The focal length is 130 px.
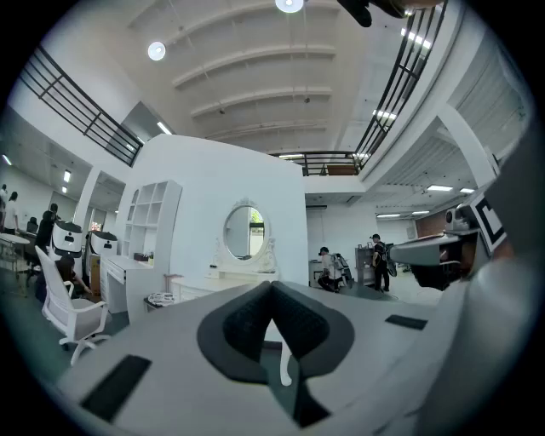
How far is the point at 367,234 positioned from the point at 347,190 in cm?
188.5

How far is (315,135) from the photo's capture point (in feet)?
16.595

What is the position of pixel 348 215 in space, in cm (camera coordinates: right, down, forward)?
(250.2, -0.4, 376.3)

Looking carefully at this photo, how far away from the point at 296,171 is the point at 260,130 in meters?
4.770

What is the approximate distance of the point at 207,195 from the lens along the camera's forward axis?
1527 millimetres

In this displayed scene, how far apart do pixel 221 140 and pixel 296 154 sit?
155.03 inches

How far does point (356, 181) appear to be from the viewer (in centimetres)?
282.4

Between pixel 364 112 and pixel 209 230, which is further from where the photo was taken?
pixel 364 112

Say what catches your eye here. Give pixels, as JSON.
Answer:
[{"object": "distant mirror", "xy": [245, 232]}]

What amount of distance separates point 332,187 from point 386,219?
2.806 metres

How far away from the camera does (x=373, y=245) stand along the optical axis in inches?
131.17

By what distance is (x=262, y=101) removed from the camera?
381.6cm

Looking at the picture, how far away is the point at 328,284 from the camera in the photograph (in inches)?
95.14

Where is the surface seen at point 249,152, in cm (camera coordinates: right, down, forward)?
(-28.4, -85.7, 162.5)

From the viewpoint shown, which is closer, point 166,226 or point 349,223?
point 166,226

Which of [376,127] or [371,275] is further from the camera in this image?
[371,275]

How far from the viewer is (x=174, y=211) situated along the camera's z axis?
1525 mm

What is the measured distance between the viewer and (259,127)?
4815 mm
